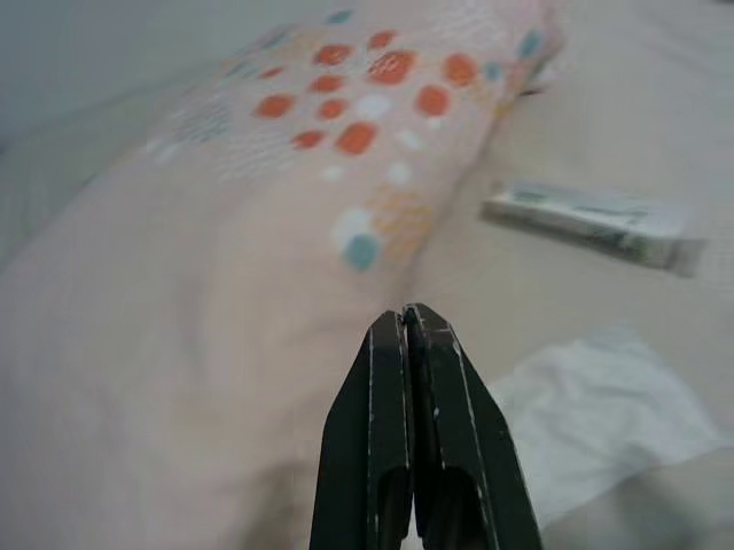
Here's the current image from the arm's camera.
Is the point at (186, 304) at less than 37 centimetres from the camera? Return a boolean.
True
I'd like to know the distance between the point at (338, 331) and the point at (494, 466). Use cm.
~21.4 centimetres
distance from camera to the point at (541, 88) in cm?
~52.0 centimetres
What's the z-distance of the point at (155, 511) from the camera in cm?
~20.9 centimetres
